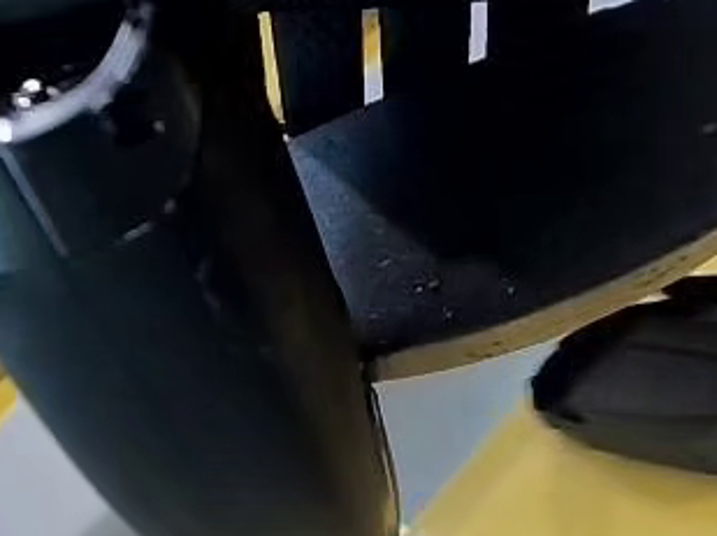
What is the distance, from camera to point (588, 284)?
76 millimetres

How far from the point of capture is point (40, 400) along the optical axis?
0.061m

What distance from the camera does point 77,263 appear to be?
2.05 inches

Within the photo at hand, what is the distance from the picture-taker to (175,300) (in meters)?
0.056

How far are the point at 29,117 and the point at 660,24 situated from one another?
7.1 centimetres

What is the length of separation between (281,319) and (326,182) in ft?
0.084

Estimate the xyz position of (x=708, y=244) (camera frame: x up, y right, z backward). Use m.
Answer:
(0.003, 0.041, -0.082)

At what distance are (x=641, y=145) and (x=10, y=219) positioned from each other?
0.065 m

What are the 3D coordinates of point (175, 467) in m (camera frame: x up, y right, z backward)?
(-0.018, -0.017, -0.064)

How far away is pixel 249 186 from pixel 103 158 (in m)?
0.012

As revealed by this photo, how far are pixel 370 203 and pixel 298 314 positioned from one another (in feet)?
0.072

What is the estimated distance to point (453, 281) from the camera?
0.250 feet

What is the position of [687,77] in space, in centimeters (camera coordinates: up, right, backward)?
(2.2, 3.8, -8.2)

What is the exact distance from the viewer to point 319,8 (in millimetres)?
67

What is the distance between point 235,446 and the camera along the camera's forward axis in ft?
0.211

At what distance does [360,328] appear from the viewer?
0.249ft

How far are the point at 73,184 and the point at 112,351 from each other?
0.047 feet

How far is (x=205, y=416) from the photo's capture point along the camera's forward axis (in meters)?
0.062
